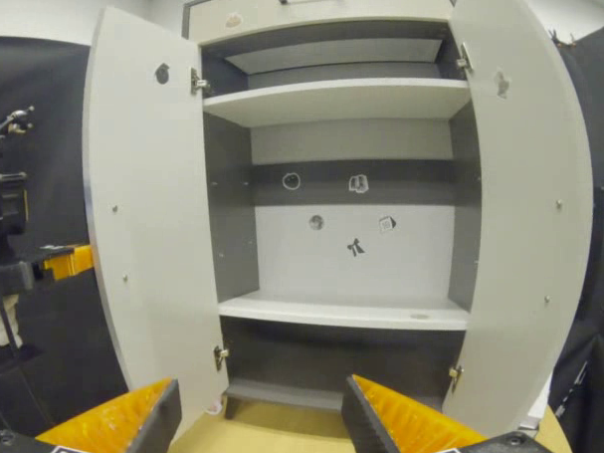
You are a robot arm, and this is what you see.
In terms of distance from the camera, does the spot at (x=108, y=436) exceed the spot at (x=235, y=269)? no
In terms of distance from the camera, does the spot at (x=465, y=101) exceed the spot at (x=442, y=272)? no
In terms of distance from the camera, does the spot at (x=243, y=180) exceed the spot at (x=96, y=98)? yes
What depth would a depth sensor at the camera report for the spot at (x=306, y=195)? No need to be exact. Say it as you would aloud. eighty-three centimetres
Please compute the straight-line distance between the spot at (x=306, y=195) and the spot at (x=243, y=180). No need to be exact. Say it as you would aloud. seventeen centimetres
